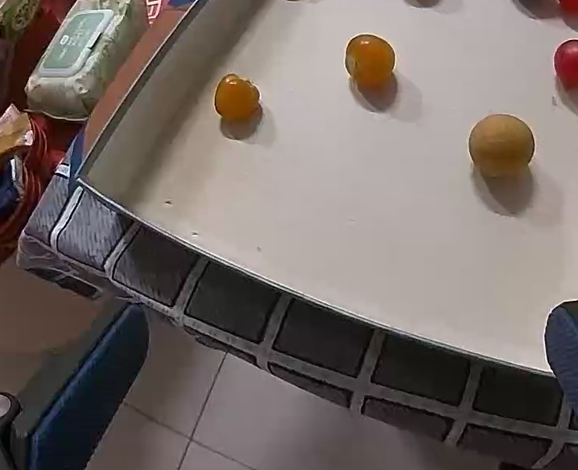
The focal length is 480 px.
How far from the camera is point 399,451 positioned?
672mm

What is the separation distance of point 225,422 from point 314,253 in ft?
2.055

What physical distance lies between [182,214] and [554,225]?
0.524 feet

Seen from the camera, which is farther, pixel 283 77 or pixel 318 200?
pixel 283 77

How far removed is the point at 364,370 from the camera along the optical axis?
174 mm

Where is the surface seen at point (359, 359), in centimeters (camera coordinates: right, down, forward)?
(2.5, 4.7, 17.6)

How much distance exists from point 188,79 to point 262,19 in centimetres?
5.6

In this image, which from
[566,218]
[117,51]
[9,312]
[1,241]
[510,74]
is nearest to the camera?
[566,218]

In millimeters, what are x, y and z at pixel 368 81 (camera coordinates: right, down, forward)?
(35, -68, 205)

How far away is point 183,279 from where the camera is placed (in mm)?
198

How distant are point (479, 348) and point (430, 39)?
0.492ft

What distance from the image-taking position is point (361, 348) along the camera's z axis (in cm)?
17.7

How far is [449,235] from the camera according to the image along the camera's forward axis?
0.186 meters

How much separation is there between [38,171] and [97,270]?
0.306m

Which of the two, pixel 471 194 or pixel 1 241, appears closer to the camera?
pixel 471 194

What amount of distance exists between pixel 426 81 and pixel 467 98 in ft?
0.070

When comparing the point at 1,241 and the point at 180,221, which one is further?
the point at 1,241

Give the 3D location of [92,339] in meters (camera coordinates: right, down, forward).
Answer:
(-0.041, 0.023, 0.093)

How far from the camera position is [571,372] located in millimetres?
92

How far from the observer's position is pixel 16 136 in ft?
1.414

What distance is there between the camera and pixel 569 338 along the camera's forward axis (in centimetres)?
9.4

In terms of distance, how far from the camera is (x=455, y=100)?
0.673ft

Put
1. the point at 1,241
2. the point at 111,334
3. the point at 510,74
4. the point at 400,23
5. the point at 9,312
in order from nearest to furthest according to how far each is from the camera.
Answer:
the point at 111,334
the point at 510,74
the point at 400,23
the point at 1,241
the point at 9,312
